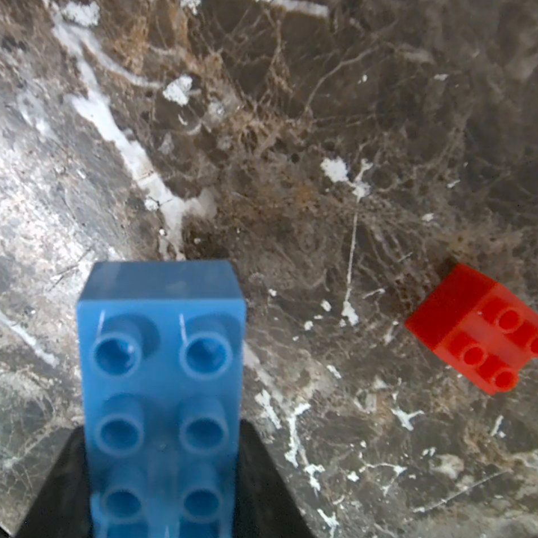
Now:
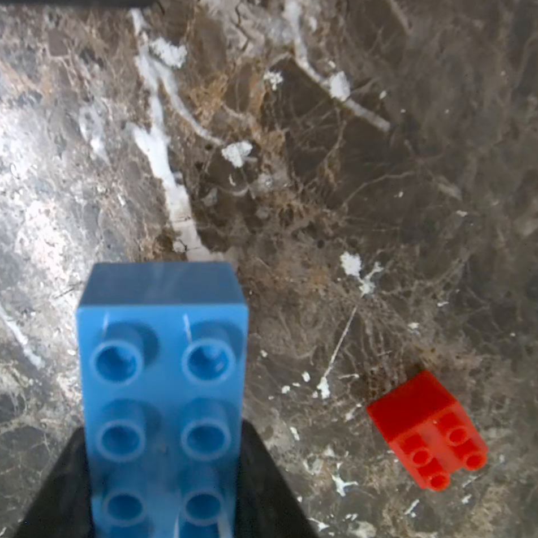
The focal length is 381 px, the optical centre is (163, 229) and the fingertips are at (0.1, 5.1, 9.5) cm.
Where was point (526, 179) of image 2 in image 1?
[503, 15]
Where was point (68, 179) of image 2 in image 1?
[26, 169]
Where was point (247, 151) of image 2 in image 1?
[188, 86]
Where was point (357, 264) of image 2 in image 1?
[342, 167]
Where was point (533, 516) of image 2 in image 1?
out of view
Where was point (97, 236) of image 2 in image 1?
[70, 217]
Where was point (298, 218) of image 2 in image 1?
[263, 137]
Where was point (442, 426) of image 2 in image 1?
[488, 314]
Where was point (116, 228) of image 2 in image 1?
[85, 204]
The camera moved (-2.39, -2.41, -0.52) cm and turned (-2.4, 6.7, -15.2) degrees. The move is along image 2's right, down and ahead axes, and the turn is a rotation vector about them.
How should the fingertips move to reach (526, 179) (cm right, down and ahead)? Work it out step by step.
Match in image 1: (503, 15)
Lens distortion: small, but non-square pixels can throw off triangulation
Depth by eye ≈ 14.2 cm
Right of the camera = (x - centre x) × depth / focal length = (526 - 163) × 14.2 / 381 = 13.5 cm
Down from the camera = (y - centre y) × depth / focal length = (179 - 229) × 14.2 / 381 = -1.9 cm
Offset = (right, down, depth) - fingertips = (13.5, -1.9, 14.2) - (0.1, 5.1, 9.5) = (13.4, -7.0, 4.7) cm
Between the fingers? no
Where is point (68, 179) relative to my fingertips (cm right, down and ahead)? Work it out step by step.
Match in image 1: (26, 169)
Lens distortion: small
Corrected for the turn = (26, 169) rotated by (2.4, -6.7, 15.2) degrees = (-3, 107)
Shift in y = 107 - 179 = -72 px
Pixels from centre = 107 - 229 = -122 px
Depth = (focal length × move down - pixels from centre × move ahead) / shift = (381 × (-2.41) - (-122) × (-0.52)) / (-72) = (-918.21 - 63.44) / (-72) = -981.65 / (-72) = 13.6 cm
Right of the camera = (x - centre x) × depth / focal length = (68 - 163) × 13.6 / 381 = -3.4 cm
Down from the camera = (y - centre y) × depth / focal length = (179 - 229) × 13.6 / 381 = -1.8 cm
Offset = (right, down, depth) - fingertips = (-3.4, -1.8, 13.6) - (0.1, 5.1, 9.5) = (-3.5, -6.9, 4.1) cm
Between the fingers? no
